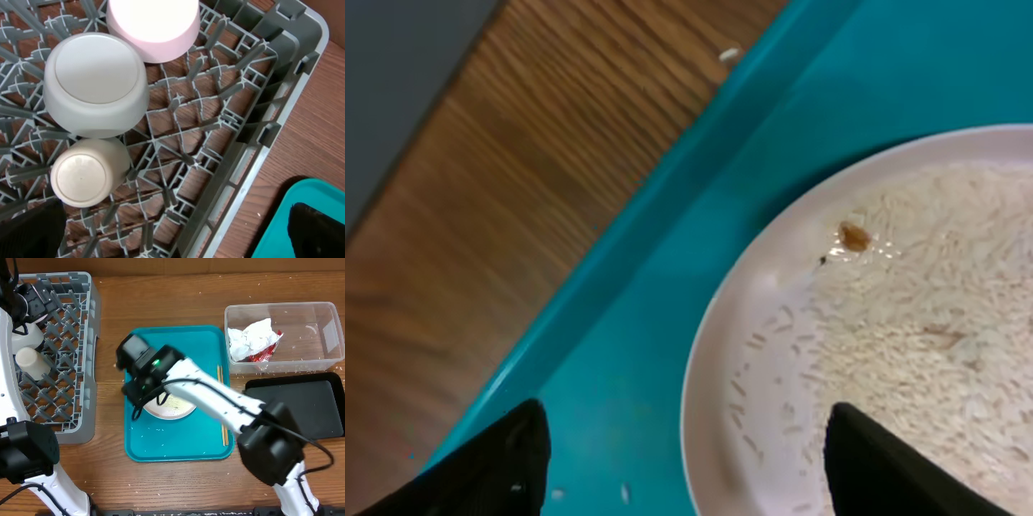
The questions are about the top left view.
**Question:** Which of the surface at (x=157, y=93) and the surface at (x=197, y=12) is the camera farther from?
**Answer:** the surface at (x=157, y=93)

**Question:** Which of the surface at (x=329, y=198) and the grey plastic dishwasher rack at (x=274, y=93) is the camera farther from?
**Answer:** the surface at (x=329, y=198)

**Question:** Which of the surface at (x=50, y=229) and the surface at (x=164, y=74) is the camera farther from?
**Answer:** the surface at (x=164, y=74)

